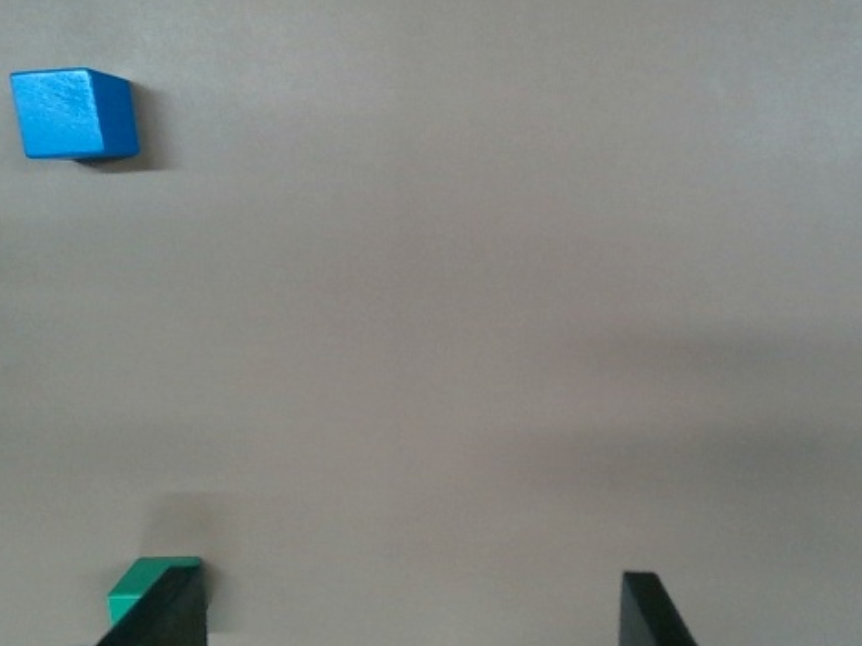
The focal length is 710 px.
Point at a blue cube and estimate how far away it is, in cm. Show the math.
Position in the image: (73, 110)
Edge pixels: (72, 68), (77, 157)
Apparent span = √((77 − 72)² + (157 − 68)²) = 89 px
Actual span ≈ 5.1 cm
Depth = focal length × actual span / apparent span = 710 × 5.1 / 89 = 40.7 cm
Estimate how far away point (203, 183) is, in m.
0.474
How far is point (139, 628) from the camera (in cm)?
12.3
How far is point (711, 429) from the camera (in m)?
0.518
